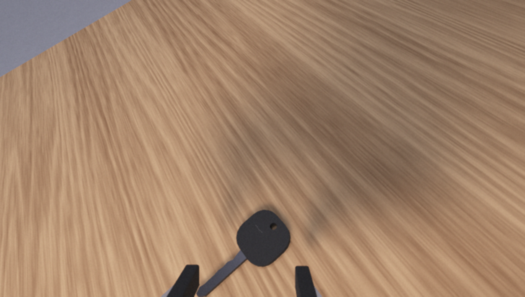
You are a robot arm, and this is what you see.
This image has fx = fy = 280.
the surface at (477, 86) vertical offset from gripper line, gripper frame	Up: 0.090 metres.
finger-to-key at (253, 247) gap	0.030 metres.
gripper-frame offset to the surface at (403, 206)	Right: 0.080 metres; up: 0.024 metres; forward: 0.027 metres.
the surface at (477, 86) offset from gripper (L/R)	Right: 0.137 metres.
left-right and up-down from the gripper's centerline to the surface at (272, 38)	Right: 0.012 metres; up: 0.145 metres.
